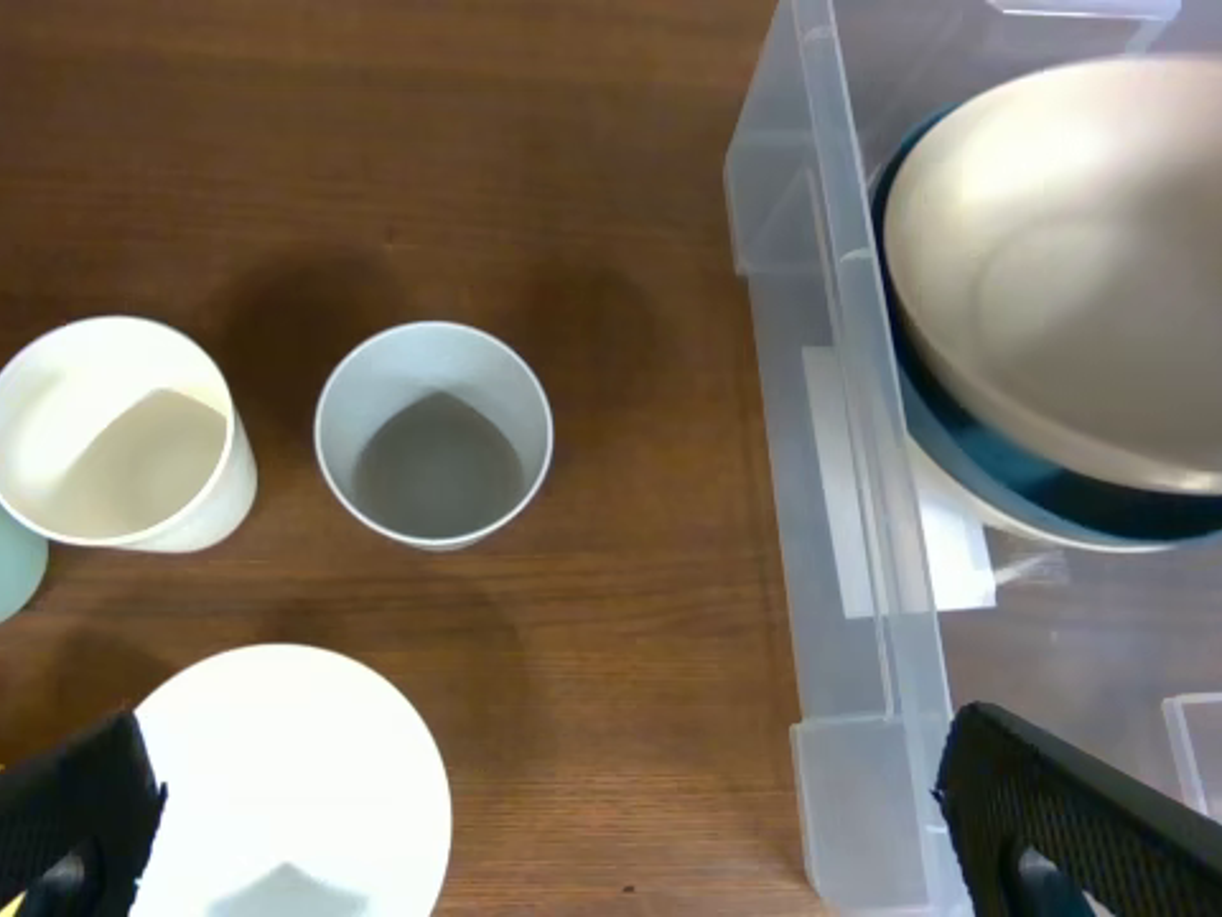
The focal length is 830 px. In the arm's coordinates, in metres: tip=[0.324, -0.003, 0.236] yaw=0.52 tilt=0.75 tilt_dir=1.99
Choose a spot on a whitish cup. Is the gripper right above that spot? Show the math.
Whitish cup: pixel (115, 459)
Where the gripper would land: (494, 719)
Error right in the picture ≈ -0.154 m
Error up in the picture ≈ 0.096 m
Picture right, in the arm's axes = (cos(yaw), sin(yaw)) = (cos(0.52), sin(0.52)) = (0.868, 0.497)
Picture up, in the arm's axes = (-sin(yaw), cos(yaw)) = (-0.497, 0.868)
Move = error right × picture right + error up × picture up = -0.154 × (0.868, 0.497) + 0.096 × (-0.497, 0.868) = (-0.181, 0.007) m
Goal = tip + move = (0.324, -0.003) + (-0.181, 0.007) = (0.143, 0.004) m
Length of the move = √((-0.181)² + 0.007²) = 0.181 m
Lined up (within 0.02 m)? 0.181 ≥ 0.02, so no
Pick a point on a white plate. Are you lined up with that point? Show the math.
White plate: pixel (1129, 202)
Where the gripper would land: (494, 719)
Error right in the picture ≈ 0.258 m
Error up in the picture ≈ 0.209 m
Picture right, in the arm's axes = (cos(yaw), sin(yaw)) = (cos(0.52), sin(0.52)) = (0.868, 0.497)
Picture up, in the arm's axes = (-sin(yaw), cos(yaw)) = (-0.497, 0.868)
Move = error right × picture right + error up × picture up = 0.258 × (0.868, 0.497) + 0.209 × (-0.497, 0.868) = (0.120, 0.310) m
Goal = tip + move = (0.324, -0.003) + (0.120, 0.310) = (0.444, 0.307) m
Length of the move = √(0.120² + 0.310²) = 0.332 m
Lined up (within 0.02 m)? 0.332 ≥ 0.02, so no
